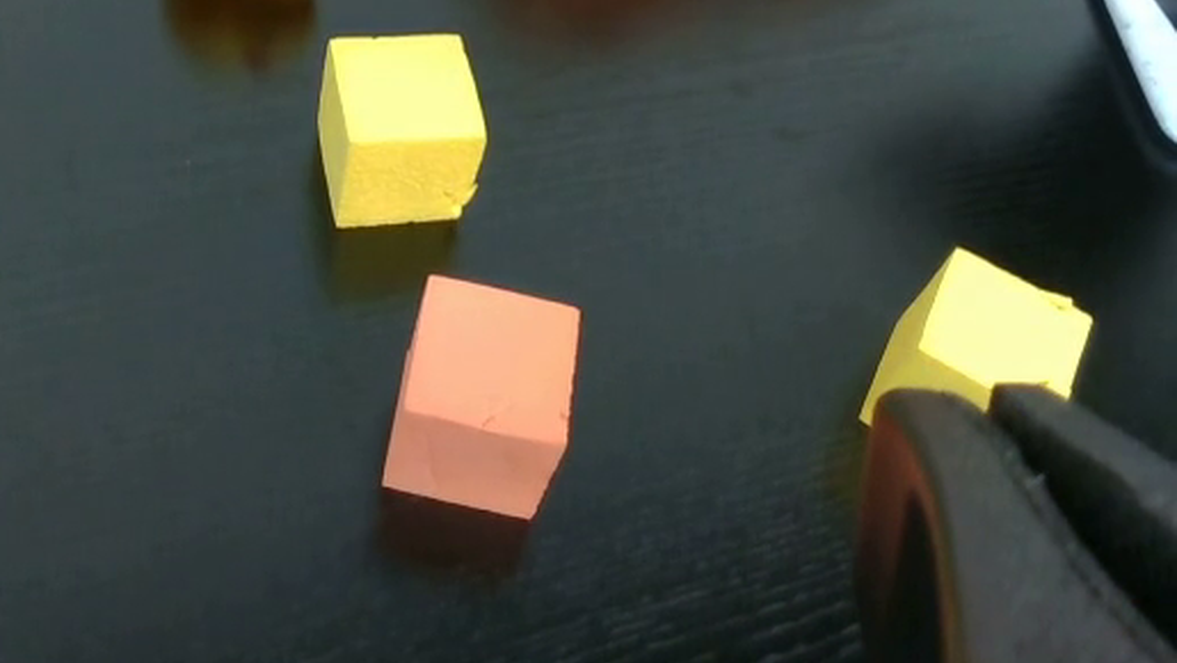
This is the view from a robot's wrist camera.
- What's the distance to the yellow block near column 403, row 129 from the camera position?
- 342 millimetres
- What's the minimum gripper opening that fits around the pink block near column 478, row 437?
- 37 millimetres
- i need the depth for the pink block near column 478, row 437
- 298 millimetres
